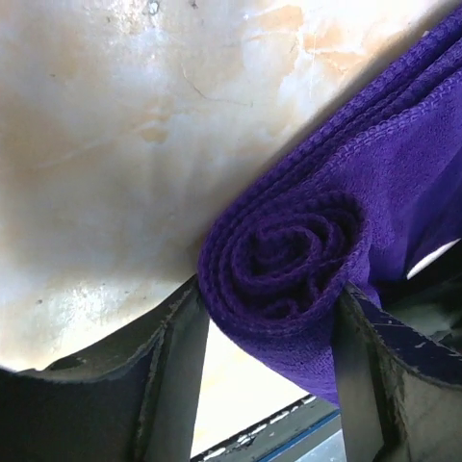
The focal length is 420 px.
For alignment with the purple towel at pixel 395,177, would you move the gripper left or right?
Right.
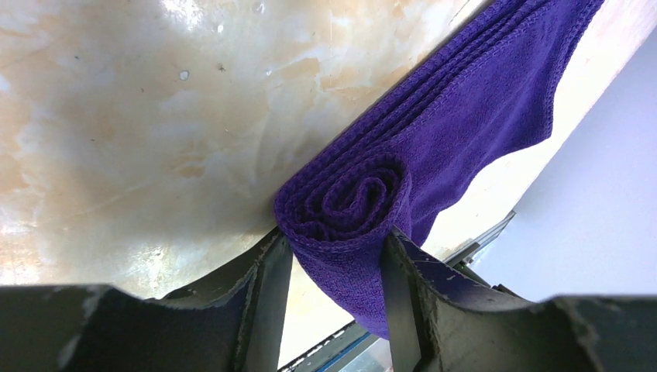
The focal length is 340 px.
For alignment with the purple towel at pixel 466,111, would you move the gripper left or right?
Right.
